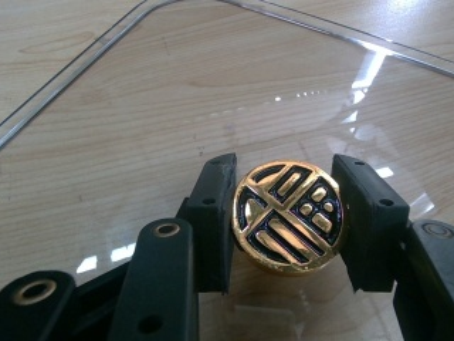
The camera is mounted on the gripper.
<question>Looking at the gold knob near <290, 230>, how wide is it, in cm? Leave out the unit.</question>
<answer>3.0</answer>
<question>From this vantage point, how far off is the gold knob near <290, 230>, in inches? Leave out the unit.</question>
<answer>3.3</answer>
